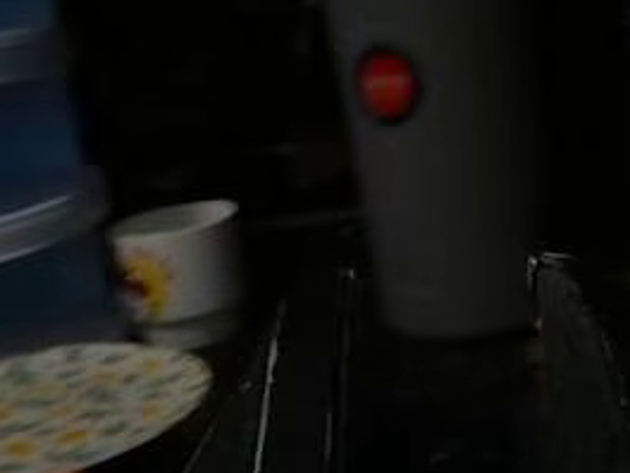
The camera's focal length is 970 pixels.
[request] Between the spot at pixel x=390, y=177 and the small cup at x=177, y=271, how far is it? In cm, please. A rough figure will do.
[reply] about 15 cm
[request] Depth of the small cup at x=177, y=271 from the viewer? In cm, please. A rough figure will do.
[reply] about 62 cm
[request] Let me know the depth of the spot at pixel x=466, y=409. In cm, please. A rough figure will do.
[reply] about 49 cm
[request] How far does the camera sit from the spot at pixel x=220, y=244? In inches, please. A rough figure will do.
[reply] about 25 in
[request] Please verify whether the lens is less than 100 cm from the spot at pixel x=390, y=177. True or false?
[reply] true
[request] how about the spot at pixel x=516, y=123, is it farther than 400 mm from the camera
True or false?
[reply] true
